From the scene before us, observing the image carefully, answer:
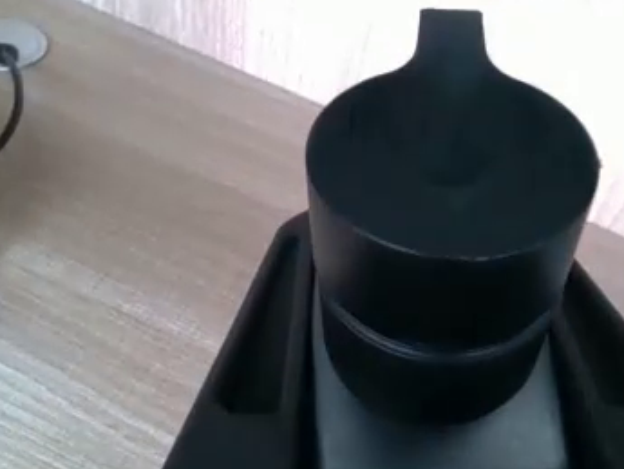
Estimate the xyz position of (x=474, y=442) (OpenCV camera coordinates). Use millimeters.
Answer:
(22, 29, 78)

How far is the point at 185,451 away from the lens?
0.242ft

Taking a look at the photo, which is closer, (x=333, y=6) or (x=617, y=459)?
(x=617, y=459)

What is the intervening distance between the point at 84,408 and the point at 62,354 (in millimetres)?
31

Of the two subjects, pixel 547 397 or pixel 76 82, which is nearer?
pixel 547 397

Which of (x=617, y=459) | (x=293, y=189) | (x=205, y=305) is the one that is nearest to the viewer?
(x=617, y=459)

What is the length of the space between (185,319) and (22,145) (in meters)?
0.157

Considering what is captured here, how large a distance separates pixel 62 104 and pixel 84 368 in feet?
0.645

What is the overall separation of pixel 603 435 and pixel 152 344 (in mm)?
256

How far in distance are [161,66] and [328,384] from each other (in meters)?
0.406

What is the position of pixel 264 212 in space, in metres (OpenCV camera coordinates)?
(-0.028, -0.013, 0.369)

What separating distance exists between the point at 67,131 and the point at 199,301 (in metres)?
0.152

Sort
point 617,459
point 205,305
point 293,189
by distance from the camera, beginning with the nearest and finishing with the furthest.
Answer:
point 617,459 → point 205,305 → point 293,189

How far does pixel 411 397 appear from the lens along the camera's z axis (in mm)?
76

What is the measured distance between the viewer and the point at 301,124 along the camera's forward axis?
0.434 meters

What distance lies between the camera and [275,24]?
0.425 meters

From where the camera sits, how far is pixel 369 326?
0.235ft

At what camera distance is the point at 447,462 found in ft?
0.254

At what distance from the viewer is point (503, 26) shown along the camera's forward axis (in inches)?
14.15

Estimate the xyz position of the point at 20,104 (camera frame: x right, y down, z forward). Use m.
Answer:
(-0.184, -0.082, 0.391)

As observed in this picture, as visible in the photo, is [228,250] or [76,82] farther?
[76,82]

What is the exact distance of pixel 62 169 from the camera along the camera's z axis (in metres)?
0.362

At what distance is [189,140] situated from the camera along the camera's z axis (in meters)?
0.400
